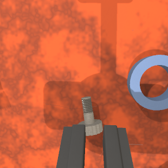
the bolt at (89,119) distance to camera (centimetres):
18.3
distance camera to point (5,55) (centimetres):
20.1
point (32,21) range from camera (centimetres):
19.5
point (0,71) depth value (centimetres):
20.3
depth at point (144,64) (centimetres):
17.2
